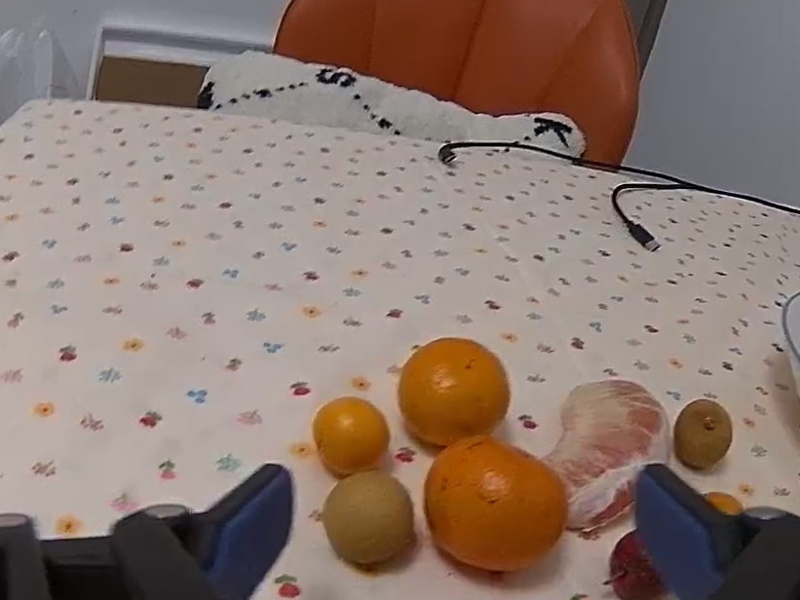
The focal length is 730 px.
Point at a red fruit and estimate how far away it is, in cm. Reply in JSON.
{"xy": [633, 580], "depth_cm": 20.4}
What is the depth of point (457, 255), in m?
0.39
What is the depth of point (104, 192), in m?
0.35
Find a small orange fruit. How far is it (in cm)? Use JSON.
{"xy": [493, 505], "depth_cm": 19.4}
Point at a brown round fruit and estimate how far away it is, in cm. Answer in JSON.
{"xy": [704, 430], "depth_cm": 27.2}
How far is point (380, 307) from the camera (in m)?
0.32
